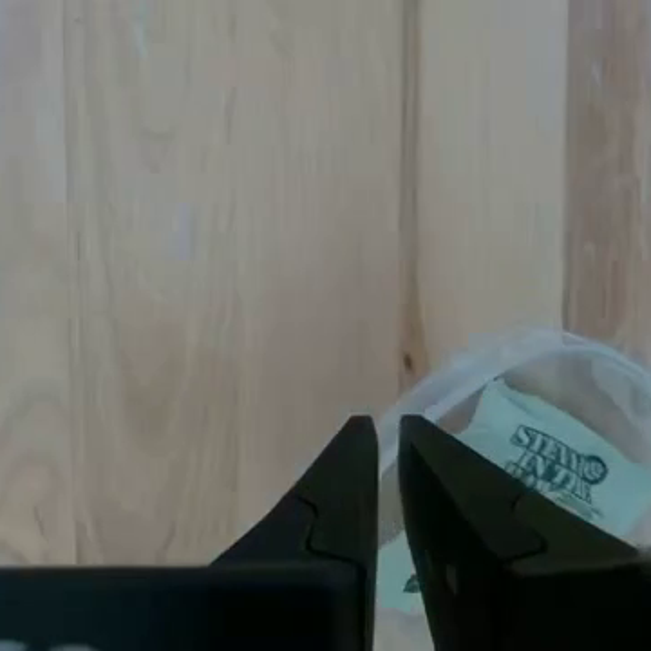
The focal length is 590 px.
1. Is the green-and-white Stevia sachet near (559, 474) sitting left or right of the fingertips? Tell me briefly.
Right, judging by the image.
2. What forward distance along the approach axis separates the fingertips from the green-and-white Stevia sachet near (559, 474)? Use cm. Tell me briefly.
Looks like 4.0 centimetres.
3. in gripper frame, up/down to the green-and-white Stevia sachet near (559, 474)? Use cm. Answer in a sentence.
The green-and-white Stevia sachet near (559, 474) is 3.6 centimetres down.
